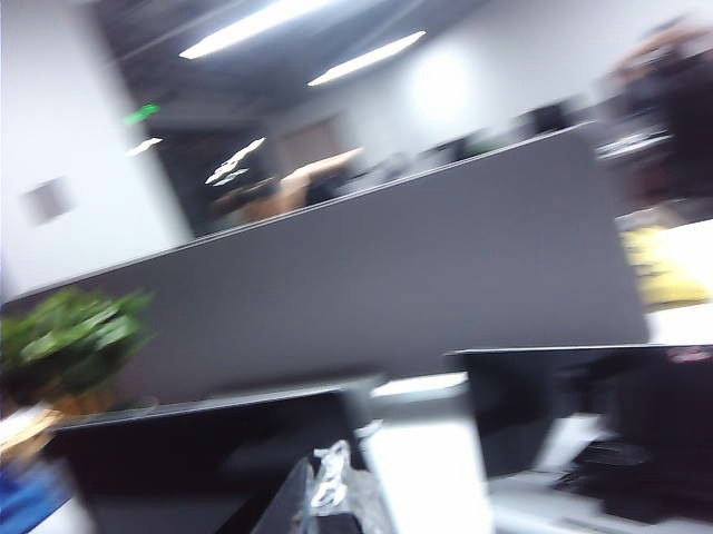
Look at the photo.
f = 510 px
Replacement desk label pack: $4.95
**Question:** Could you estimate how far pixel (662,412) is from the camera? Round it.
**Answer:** 11 in, roughly.

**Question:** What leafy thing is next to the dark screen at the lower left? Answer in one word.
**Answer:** Plant

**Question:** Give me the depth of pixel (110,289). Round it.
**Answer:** I'd say 38 in.

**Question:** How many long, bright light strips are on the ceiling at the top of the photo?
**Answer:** Two

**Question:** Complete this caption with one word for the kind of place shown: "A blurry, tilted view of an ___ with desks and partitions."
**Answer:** Office

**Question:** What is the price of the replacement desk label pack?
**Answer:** $4.95

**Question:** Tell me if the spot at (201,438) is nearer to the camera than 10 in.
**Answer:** No

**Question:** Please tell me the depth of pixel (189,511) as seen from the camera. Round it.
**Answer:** I'd say 25 in.

